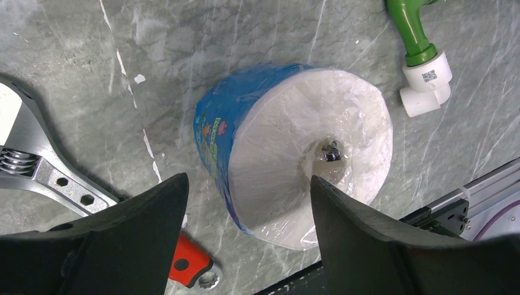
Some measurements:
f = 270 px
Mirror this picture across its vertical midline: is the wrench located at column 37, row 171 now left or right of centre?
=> right
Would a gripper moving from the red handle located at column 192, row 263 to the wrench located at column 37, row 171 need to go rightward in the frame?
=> no
